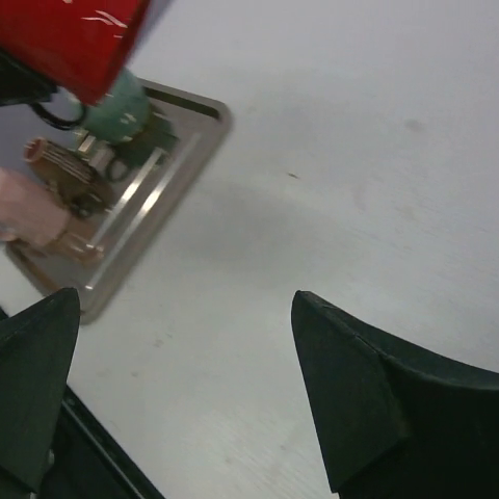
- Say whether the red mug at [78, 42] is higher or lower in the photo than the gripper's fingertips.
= higher
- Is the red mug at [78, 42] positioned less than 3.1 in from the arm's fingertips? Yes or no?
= no
